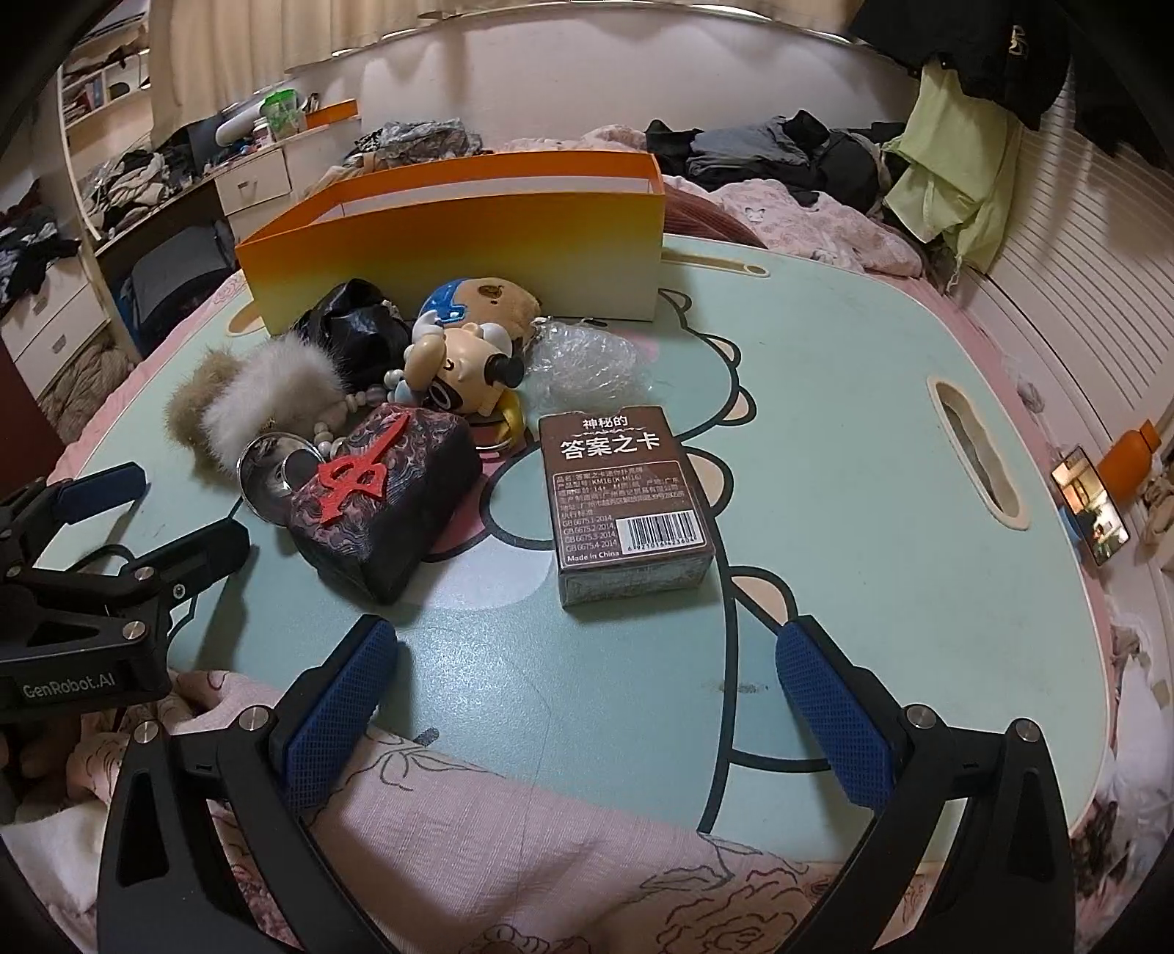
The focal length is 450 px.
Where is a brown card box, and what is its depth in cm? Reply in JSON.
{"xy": [625, 498], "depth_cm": 11.7}
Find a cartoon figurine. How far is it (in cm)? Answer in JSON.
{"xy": [458, 303], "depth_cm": 16.4}
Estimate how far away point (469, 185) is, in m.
0.255
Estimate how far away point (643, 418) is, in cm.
13.5
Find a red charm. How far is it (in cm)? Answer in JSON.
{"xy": [348, 475], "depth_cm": 11.2}
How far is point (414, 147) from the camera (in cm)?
102.6
